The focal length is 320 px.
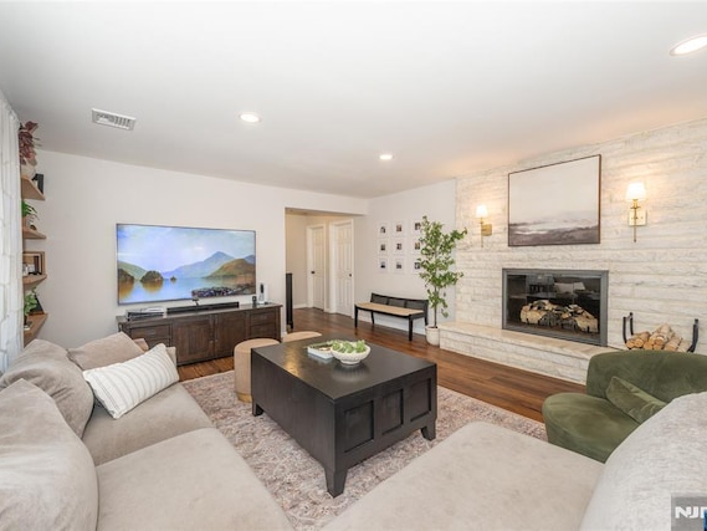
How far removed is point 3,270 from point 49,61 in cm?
125

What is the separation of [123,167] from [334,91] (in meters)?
3.15

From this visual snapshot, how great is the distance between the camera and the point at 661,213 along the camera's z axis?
3087mm

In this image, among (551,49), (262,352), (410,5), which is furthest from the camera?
(262,352)

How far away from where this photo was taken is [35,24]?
158 centimetres

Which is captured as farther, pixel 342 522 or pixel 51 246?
pixel 51 246

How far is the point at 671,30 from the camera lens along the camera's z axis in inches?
65.9

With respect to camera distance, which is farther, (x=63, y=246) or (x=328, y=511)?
(x=63, y=246)

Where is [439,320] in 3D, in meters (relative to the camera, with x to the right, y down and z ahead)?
(1.39, 0.88, 5.26)

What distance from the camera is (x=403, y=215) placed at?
228 inches

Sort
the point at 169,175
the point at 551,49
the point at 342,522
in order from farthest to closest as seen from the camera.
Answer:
the point at 169,175, the point at 551,49, the point at 342,522

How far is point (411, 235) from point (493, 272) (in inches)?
64.6

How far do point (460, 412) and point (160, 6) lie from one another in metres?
3.21

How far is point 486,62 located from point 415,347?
3.61m

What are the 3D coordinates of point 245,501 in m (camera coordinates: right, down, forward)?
(-0.38, 0.83, 1.14)

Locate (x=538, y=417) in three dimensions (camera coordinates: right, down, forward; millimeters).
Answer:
(1485, 1215, 2608)

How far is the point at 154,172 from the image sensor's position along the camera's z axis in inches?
163

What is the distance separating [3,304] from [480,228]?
4.72 m

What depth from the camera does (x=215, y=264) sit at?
4.58 meters

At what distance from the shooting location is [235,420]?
8.40 ft

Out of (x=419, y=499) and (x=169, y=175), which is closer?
(x=419, y=499)

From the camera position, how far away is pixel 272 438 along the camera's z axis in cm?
232

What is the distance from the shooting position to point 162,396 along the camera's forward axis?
6.63 ft
